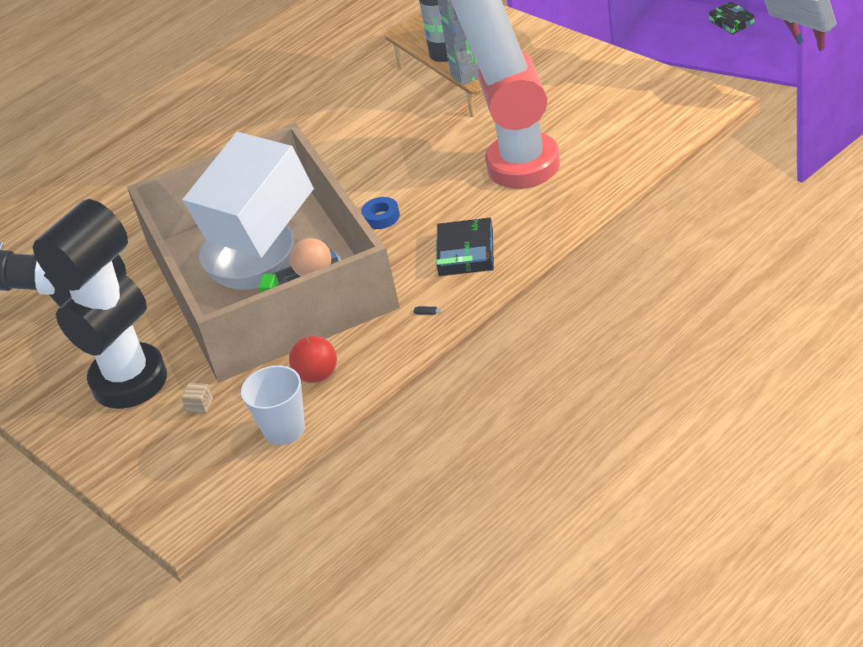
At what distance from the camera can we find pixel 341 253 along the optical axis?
2.50 m

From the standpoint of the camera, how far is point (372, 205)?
2.56 meters

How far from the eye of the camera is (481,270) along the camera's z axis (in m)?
2.41

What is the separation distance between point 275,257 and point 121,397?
37.0 cm

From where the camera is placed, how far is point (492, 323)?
2347 mm

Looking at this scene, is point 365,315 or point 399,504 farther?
point 399,504

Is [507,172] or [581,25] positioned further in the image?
[581,25]

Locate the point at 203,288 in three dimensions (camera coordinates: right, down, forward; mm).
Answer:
(-367, -56, 2489)

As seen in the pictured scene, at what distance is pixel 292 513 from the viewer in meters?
2.98

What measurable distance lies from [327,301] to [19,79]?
2387mm

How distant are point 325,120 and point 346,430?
797mm

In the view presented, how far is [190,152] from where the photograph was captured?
2.79 metres

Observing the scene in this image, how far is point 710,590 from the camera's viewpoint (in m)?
2.69

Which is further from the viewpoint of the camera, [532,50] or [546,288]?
[546,288]

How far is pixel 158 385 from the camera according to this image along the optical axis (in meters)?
2.32

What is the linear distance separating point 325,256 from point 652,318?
3.591 feet

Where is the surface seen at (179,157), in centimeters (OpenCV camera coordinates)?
(-45.5, -30.0, 278.7)

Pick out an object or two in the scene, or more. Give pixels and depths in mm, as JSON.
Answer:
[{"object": "box", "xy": [464, 247], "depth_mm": 2426}]
